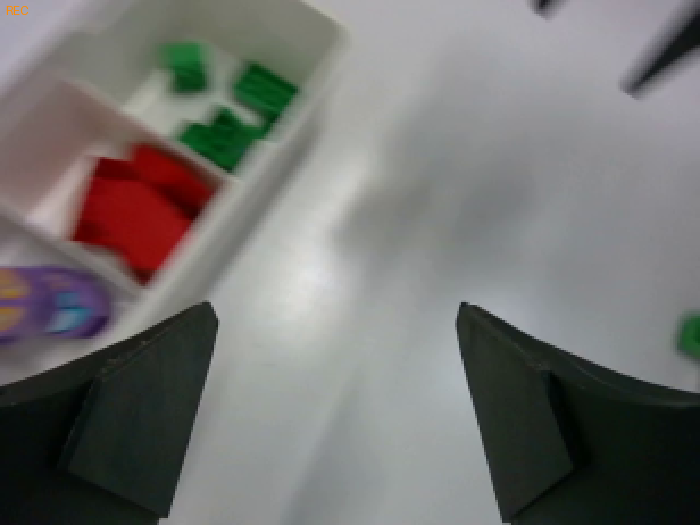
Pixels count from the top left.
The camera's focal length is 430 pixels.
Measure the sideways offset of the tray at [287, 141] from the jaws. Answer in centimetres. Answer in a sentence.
The arm's lateral step to align the jaws with the tray at [287, 141] is 3.4cm left.
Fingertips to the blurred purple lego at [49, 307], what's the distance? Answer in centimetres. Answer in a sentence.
Right now, the blurred purple lego at [49, 307] is 19.8cm from the gripper tips.
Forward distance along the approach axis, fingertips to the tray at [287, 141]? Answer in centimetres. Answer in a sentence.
Along the tool axis, the tray at [287, 141] sits beyond the tool tip by 14.7cm.
